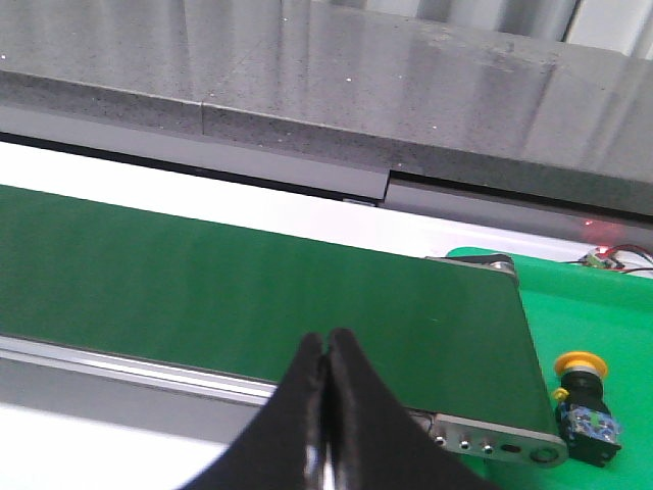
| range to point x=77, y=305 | 33.5 cm. |
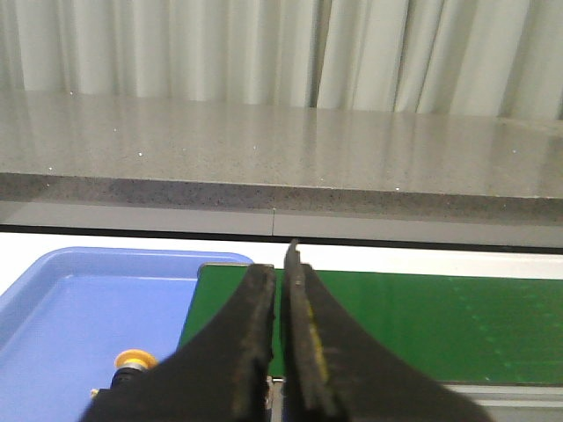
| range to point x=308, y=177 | 65.6 cm. |
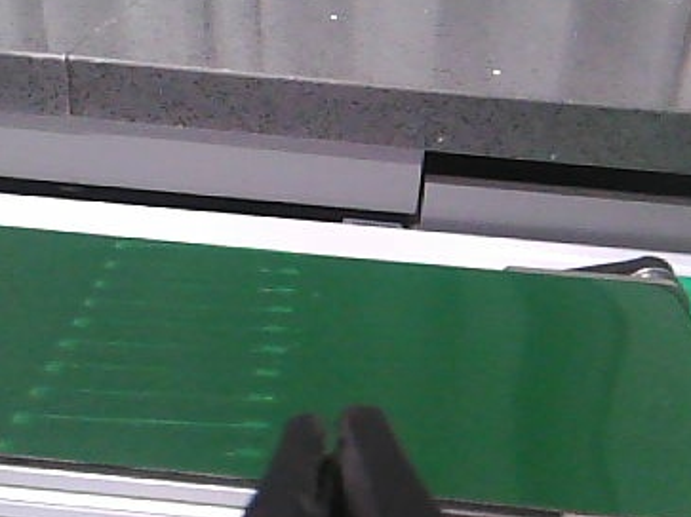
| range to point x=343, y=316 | 37.0 cm. |
